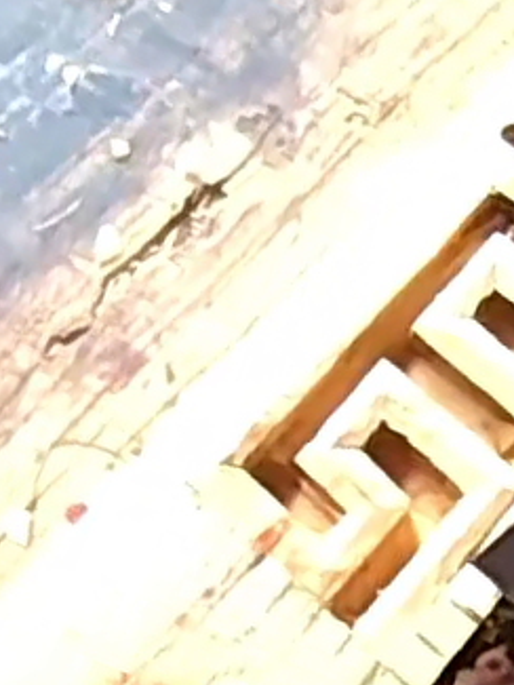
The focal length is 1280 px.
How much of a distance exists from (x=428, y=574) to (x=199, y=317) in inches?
3.59

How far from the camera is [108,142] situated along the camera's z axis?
348 mm

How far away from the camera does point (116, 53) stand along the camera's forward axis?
1.173 ft

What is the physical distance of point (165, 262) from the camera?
339 mm

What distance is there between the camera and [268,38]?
35.6 cm

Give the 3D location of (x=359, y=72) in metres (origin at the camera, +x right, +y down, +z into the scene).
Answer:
(0.029, -0.076, 0.353)

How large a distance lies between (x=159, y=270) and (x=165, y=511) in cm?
7.4

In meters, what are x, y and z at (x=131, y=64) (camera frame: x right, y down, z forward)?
(-0.035, -0.078, 0.356)

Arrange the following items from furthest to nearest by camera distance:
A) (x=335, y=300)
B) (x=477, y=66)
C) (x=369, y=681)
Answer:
(x=477, y=66)
(x=335, y=300)
(x=369, y=681)

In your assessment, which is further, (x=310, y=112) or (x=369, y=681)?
(x=310, y=112)

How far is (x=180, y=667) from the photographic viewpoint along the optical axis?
28.1cm

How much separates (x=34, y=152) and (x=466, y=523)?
0.505ft

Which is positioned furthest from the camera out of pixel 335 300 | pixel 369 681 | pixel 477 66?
pixel 477 66

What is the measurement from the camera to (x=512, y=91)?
323mm

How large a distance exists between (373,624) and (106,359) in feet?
0.321

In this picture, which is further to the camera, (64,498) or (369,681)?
(64,498)

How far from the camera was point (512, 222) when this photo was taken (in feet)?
1.040

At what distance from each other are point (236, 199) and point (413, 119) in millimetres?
54

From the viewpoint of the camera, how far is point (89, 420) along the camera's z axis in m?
0.327

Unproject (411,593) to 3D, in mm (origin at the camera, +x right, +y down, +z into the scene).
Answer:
(34, 55, 285)

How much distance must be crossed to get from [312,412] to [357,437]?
1.8cm

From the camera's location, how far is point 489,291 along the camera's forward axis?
0.991ft
